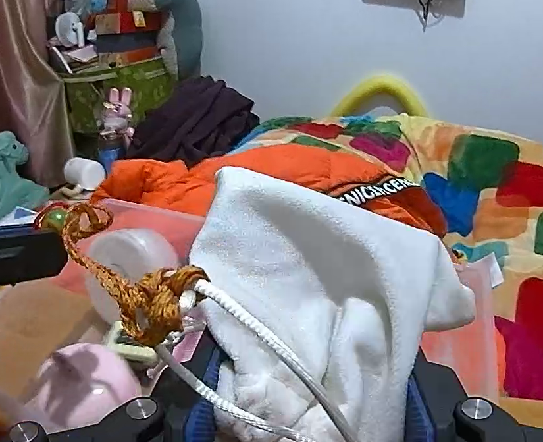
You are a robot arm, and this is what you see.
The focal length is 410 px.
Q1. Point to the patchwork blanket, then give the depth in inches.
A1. (542, 242), 22 inches

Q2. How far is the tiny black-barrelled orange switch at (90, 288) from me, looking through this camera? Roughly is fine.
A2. I don't see any tiny black-barrelled orange switch in this image.

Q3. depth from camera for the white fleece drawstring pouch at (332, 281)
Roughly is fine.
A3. 4 inches

